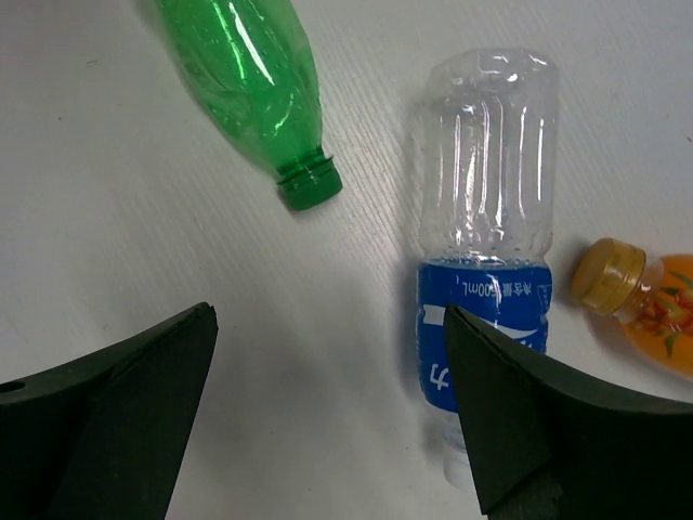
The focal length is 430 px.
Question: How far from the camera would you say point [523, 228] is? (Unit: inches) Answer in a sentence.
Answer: Looking through the camera, point [523, 228] is about 7.9 in away.

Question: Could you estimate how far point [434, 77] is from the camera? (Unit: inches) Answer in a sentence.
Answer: The depth of point [434, 77] is 9.3 in.

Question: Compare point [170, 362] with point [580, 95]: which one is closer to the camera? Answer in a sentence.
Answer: Comparing point [170, 362] and point [580, 95], the smaller distance from the camera belongs to point [170, 362].

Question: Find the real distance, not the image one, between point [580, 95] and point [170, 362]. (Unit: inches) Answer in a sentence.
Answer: The actual distance between point [580, 95] and point [170, 362] is close to 10.1 in.

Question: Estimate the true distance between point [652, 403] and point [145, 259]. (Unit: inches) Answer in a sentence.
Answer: Point [652, 403] and point [145, 259] sit about 9.2 in from each other.

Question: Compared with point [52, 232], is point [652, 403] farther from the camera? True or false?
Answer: False

